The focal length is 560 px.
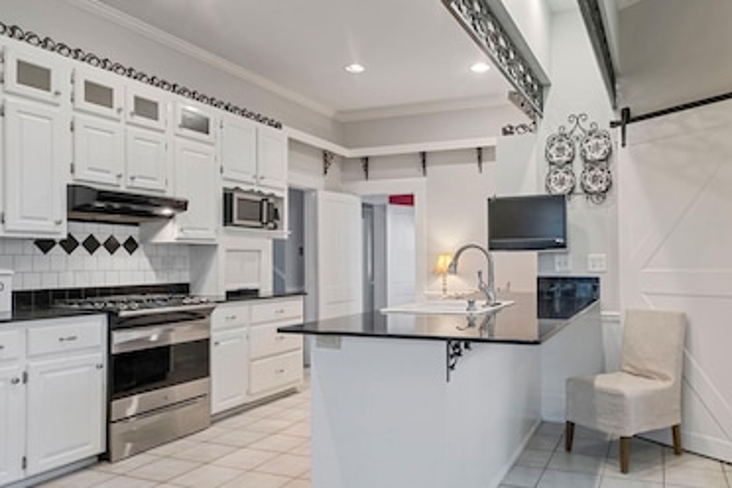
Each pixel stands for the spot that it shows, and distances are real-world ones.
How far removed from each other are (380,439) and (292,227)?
487 cm

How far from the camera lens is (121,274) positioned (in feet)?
14.1

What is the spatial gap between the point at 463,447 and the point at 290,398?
2912 mm

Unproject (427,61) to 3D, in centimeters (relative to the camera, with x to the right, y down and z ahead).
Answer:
(57, -159, 490)

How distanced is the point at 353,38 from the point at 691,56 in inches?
97.3

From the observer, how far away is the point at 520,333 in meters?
2.01

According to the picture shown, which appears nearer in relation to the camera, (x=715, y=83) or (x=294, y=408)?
(x=715, y=83)

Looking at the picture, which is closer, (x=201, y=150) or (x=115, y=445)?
(x=115, y=445)

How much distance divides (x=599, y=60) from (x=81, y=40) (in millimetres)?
3356

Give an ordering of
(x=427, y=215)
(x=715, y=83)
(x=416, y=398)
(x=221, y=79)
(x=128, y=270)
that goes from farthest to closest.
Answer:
(x=427, y=215), (x=221, y=79), (x=128, y=270), (x=715, y=83), (x=416, y=398)

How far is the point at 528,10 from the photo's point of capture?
3.19m

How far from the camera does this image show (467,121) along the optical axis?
19.7 ft

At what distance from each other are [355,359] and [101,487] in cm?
179

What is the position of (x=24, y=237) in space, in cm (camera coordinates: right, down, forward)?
(-193, -3, 348)

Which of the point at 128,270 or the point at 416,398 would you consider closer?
the point at 416,398

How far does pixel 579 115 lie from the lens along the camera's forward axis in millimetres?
3958

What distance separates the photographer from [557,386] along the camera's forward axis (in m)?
4.04

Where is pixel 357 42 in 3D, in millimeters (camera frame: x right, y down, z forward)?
(-41, -1612, 4557)

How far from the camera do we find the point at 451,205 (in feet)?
19.6

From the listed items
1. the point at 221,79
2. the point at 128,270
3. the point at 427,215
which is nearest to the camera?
the point at 128,270

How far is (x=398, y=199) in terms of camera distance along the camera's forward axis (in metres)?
8.17

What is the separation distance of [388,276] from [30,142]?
545cm

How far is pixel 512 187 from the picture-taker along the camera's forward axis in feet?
13.9
